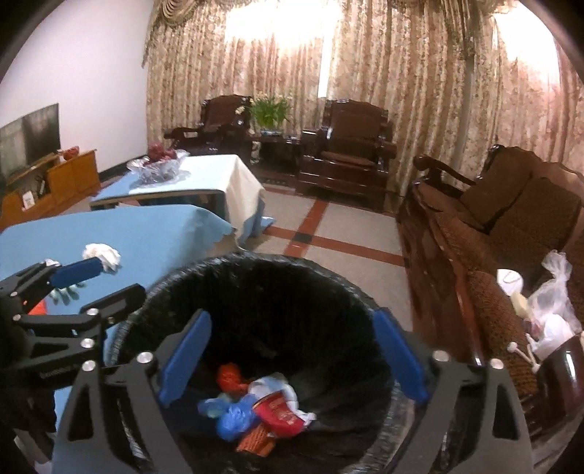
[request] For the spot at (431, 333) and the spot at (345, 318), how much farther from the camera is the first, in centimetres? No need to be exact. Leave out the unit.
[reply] 37
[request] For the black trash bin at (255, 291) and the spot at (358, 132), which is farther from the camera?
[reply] spot at (358, 132)
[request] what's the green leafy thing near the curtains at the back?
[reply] It's a plant.
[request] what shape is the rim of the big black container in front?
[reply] Round, roughly oval in view
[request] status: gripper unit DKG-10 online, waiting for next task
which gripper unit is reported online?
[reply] The gripper unit online is DKG-10.
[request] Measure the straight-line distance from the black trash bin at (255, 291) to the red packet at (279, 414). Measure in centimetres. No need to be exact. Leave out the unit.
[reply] 21
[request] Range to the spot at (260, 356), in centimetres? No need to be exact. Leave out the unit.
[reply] 38
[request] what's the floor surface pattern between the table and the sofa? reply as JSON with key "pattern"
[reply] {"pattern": "tiles with reddish-brown bands"}
